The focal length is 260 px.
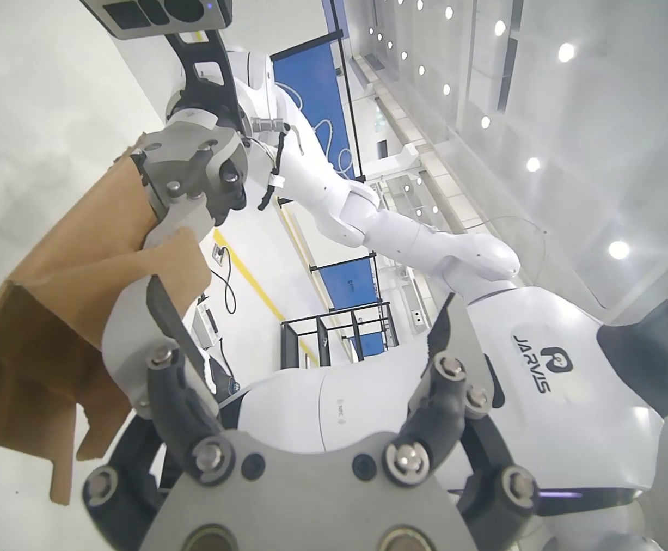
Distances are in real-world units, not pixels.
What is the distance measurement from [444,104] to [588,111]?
2.838 metres

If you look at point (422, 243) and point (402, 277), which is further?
point (402, 277)

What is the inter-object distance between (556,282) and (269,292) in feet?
13.708

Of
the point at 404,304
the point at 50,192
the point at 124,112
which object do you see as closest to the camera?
the point at 50,192

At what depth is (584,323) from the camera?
0.350m

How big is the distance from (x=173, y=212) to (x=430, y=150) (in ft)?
21.621

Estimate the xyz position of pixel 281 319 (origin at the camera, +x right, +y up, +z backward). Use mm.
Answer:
(-537, -452, -2619)

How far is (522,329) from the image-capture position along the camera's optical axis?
1.119ft

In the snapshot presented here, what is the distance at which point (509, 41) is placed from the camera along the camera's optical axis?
358.3 centimetres

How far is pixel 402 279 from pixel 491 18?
4.343m

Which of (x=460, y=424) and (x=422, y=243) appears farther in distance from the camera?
(x=422, y=243)

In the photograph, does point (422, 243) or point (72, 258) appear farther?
point (422, 243)

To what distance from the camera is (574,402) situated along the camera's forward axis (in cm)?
28.0

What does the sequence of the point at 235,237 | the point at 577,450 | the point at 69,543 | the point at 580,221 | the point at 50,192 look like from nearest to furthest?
1. the point at 69,543
2. the point at 50,192
3. the point at 577,450
4. the point at 235,237
5. the point at 580,221

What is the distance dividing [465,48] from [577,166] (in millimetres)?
2734

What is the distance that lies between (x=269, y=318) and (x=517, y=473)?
94.71 inches

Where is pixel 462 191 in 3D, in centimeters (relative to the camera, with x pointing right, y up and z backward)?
(252.1, 164.0, -529.7)

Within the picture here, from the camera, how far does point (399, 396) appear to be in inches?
15.40

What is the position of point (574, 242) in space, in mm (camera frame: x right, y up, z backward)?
(3226, 443, -3566)

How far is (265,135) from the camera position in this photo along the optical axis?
0.258m

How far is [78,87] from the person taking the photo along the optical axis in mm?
295

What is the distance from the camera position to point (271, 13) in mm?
2081

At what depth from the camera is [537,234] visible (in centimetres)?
406.7
